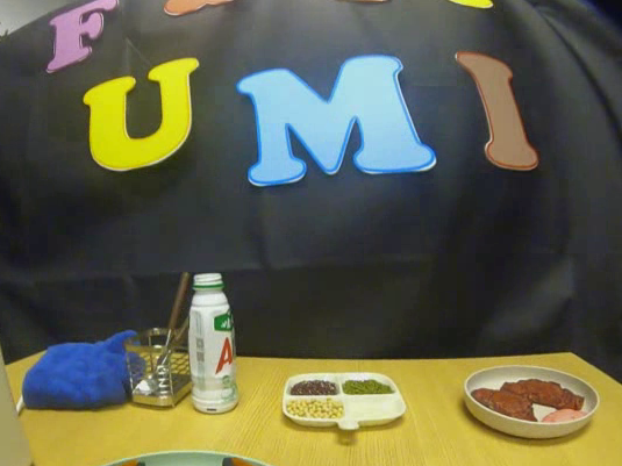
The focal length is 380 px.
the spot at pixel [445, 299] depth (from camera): 28.2 inches
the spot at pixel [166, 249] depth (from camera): 30.8 inches
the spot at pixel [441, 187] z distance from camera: 28.7 inches
